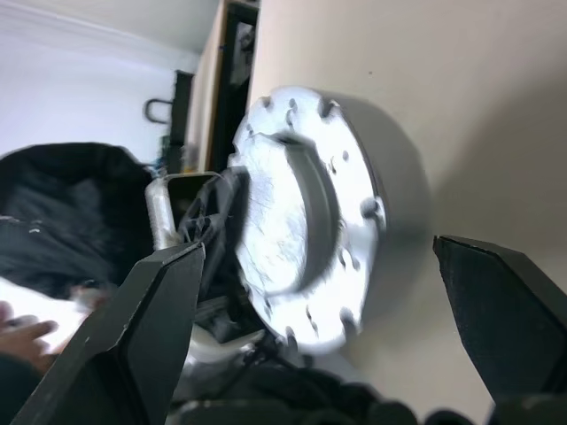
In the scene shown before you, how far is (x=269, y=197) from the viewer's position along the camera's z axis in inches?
4.66

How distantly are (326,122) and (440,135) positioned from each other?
92mm

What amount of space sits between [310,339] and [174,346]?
4.9 centimetres

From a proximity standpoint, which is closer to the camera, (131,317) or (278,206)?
(131,317)

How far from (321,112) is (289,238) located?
39mm

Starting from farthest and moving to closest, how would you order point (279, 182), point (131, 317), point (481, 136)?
point (481, 136) → point (279, 182) → point (131, 317)

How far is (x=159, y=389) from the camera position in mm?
68

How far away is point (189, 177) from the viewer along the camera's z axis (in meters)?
0.208

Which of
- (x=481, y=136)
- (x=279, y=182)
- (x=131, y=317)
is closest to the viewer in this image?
(x=131, y=317)

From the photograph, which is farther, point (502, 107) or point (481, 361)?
point (502, 107)

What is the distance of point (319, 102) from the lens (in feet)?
0.334

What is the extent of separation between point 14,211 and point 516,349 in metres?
1.099

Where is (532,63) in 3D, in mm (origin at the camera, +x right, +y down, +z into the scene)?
(99, -58, 134)

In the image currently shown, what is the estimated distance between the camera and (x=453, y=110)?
0.163 metres

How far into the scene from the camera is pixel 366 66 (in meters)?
0.238

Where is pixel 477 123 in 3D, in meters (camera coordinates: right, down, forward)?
(0.087, -0.039, 0.151)

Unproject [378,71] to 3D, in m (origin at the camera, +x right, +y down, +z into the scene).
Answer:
(0.064, -0.091, 0.223)

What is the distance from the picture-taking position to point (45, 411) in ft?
0.157

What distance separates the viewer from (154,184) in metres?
0.203

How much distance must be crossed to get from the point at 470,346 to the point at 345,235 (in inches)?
1.63

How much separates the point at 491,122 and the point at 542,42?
0.033 meters

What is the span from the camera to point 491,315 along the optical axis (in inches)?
3.03

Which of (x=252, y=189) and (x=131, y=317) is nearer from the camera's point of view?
(x=131, y=317)
